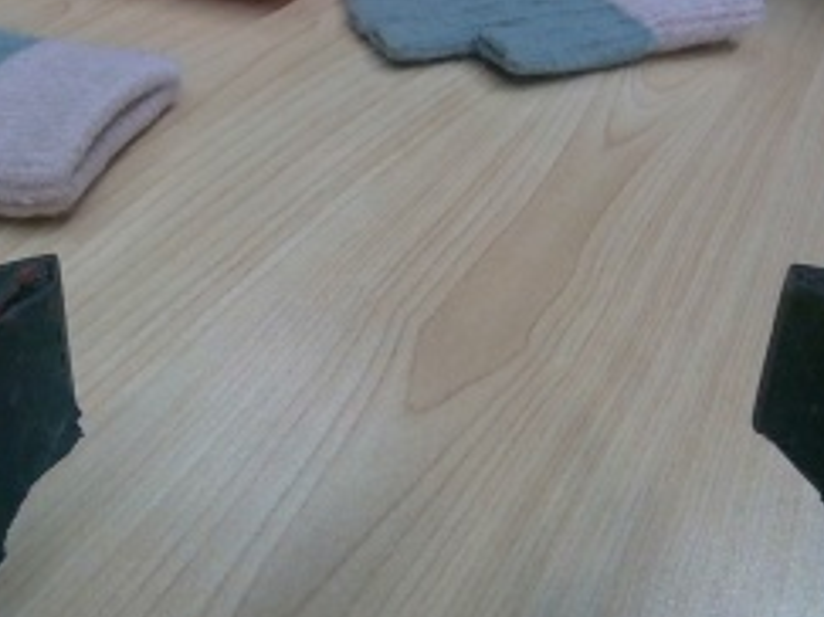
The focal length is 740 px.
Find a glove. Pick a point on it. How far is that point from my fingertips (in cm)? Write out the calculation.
Where the fingertips would meet: at (408, 313), depth ≈ 11.4 cm
Glove: at (557, 15), depth ≈ 28.6 cm
Forward = object depth − fingertip depth = 28.6 − 11.4 = 17.2 cm
Right of the fingertips ≈ 7.3 cm
Down from the fingertips ≈ -10.5 cm
Straight-line distance = √(forward² + right² + down²) = √(17.2² + 7.3² + (-10.5)²) = 21.4 cm
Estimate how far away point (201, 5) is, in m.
0.310
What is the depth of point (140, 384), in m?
0.158
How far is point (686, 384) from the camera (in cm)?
16.3
